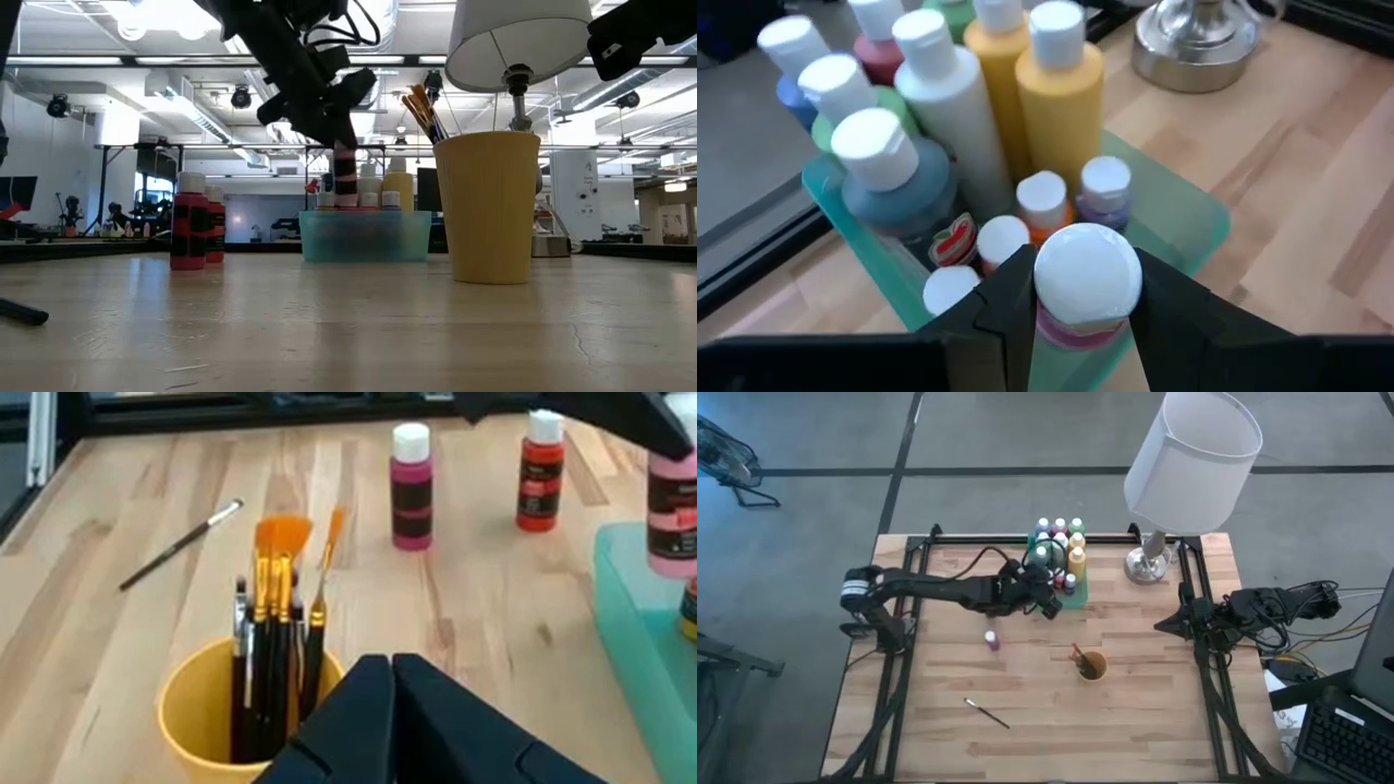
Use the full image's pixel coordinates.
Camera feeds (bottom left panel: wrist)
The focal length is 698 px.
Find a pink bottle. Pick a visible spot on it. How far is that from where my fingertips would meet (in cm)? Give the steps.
Where the fingertips would meet: pixel (404, 687), depth ~ 10.9 cm
Pink bottle: pixel (681, 508), depth ~ 35.7 cm
Ahead = object depth - fingertip depth = 35.7 - 10.9 = 24.8 cm
Right of the fingertips ~ 16.7 cm
Down from the fingertips ~ -4.9 cm
Total distance = sqrt(ahead**2 + right**2 + down**2) = sqrt(24.8**2 + 16.7**2 + (-4.9)**2) = 30.3 cm
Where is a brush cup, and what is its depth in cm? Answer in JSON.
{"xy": [230, 717], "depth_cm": 33.9}
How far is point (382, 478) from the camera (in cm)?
66.7
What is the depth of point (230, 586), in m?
0.54
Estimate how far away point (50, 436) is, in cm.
72.3
